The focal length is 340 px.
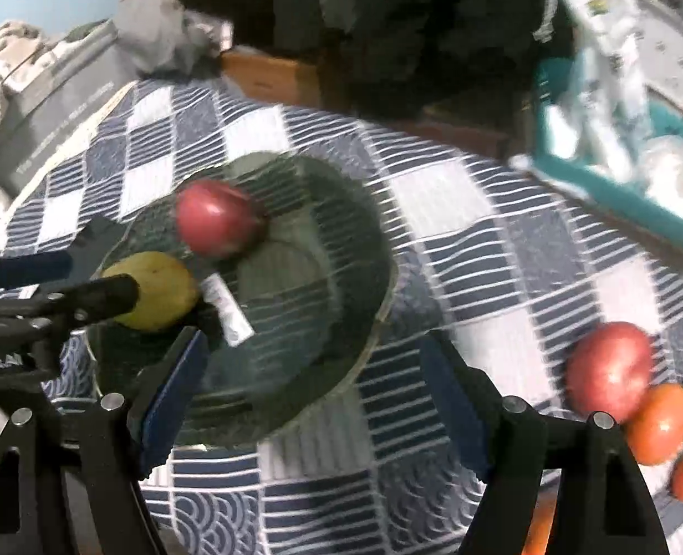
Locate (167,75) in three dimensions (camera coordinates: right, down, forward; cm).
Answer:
(-41.6, -48.5, 64.3)

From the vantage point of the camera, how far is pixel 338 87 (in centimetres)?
72.8

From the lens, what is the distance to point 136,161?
368 millimetres

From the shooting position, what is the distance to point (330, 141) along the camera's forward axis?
32.2 centimetres

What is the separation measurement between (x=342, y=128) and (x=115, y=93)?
428 millimetres

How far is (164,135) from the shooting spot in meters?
0.377

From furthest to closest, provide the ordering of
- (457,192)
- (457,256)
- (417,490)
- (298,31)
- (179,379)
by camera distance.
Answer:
1. (298,31)
2. (457,192)
3. (457,256)
4. (417,490)
5. (179,379)

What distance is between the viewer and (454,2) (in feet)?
1.232

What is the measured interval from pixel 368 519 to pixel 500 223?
0.238 m

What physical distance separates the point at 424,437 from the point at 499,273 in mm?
132

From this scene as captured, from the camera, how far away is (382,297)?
0.230 meters

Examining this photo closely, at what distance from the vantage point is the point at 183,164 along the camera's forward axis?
35.4cm

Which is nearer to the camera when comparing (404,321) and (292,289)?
(404,321)

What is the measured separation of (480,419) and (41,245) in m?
0.498

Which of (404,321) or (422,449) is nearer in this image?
(422,449)

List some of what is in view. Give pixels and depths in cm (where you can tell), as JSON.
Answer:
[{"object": "yellow fruit", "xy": [161, 298], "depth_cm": 22.7}, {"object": "red apple", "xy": [216, 220], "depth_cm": 24.9}, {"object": "orange fruit", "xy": [659, 423]}, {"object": "clear glass plate", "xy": [327, 276]}, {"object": "teal tray", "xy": [621, 209]}]

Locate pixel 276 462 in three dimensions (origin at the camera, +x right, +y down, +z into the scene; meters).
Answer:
(-0.038, 0.117, 0.190)

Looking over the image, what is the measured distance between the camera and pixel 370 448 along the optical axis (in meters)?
0.188
